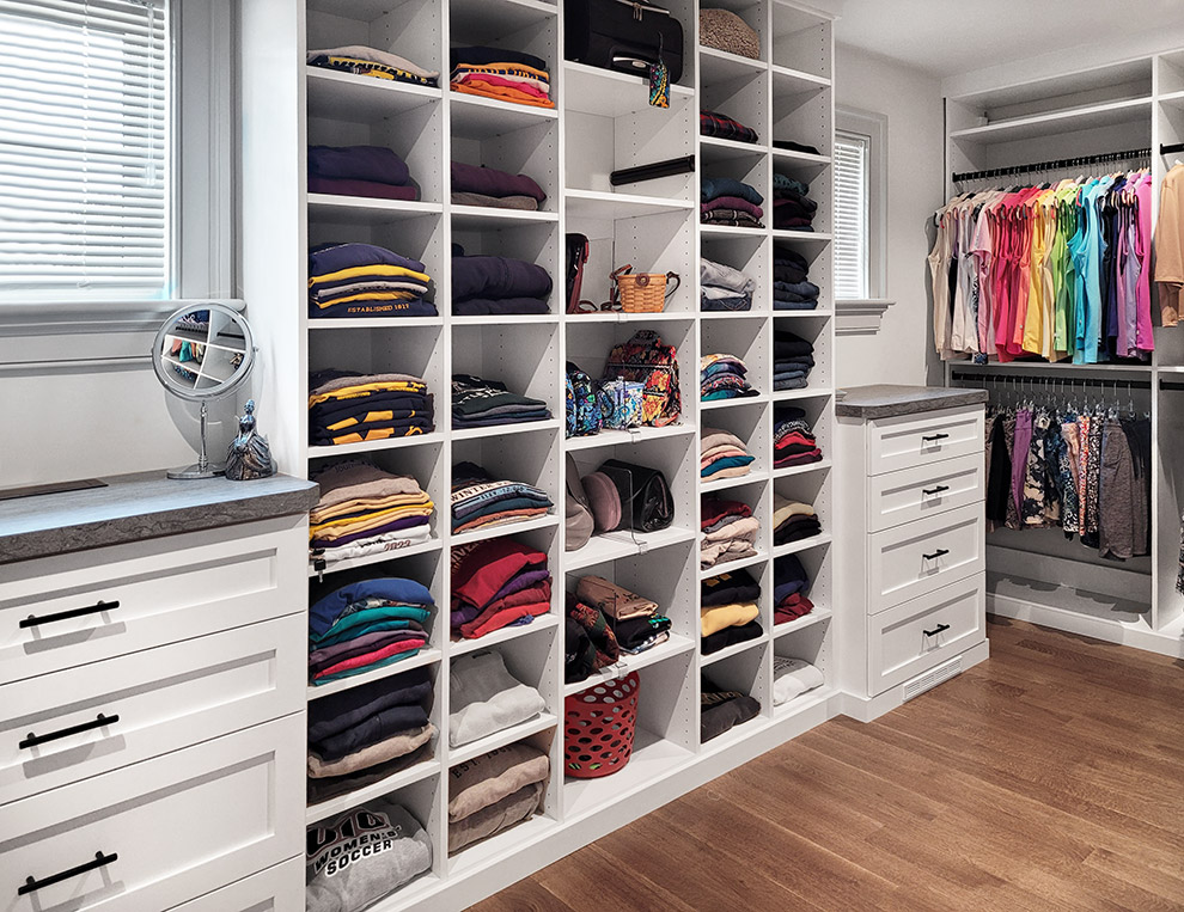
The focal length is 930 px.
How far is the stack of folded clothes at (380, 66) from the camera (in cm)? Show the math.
Edge pixels: (307, 51), (438, 75)
Physical span ≈ 28.9 cm
Apparent span = √((438 − 307)² + (75 − 51)²) = 133 px
Depth = focal length × physical span / apparent span = 930 × 28.9 / 133 = 202.1 cm
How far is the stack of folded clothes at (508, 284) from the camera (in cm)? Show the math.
Edge pixels: (451, 279), (552, 279)
Physical span ≈ 24.7 cm
Apparent span = 552 − 451 = 101 px
Depth = focal length × physical span / apparent span = 930 × 24.7 / 101 = 227.4 cm
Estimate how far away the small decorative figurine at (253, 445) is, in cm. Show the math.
Edge pixels: (247, 400), (273, 475)
Physical span ≈ 17.0 cm
Apparent span = √((273 − 247)² + (475 − 400)²) = 79 px
Depth = focal length × physical span / apparent span = 930 × 17.0 / 79 = 200.1 cm
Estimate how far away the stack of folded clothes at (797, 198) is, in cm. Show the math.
Edge pixels: (795, 179), (795, 231)
Physical span ≈ 17.5 cm
Apparent span = 231 − 179 = 52 px
Depth = focal length × physical span / apparent span = 930 × 17.5 / 52 = 313.0 cm
